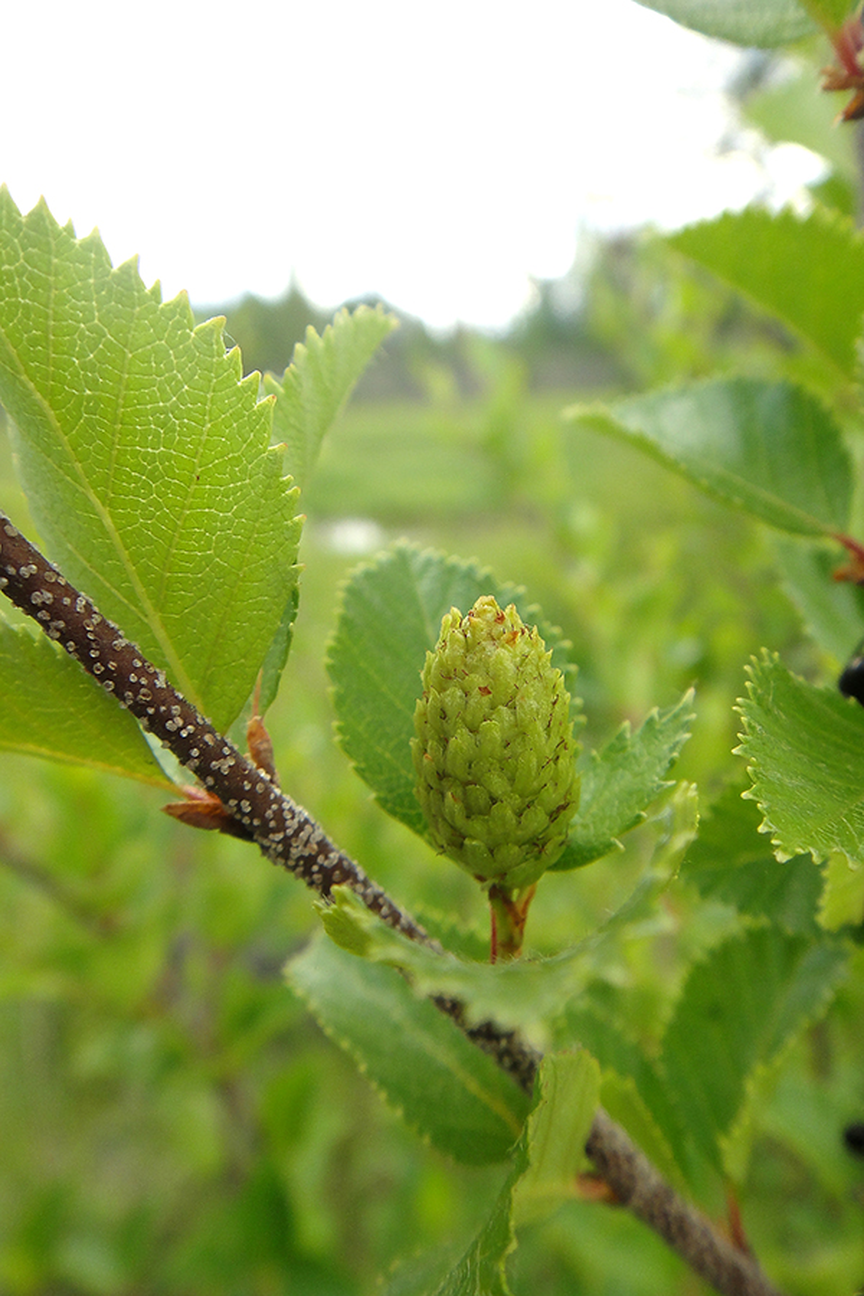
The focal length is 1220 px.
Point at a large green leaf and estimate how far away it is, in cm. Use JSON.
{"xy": [399, 658], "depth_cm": 9.3}
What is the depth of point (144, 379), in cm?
7.2
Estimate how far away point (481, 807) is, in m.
0.073
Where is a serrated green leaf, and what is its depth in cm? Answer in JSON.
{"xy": [516, 975], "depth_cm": 6.3}
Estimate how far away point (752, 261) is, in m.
0.109
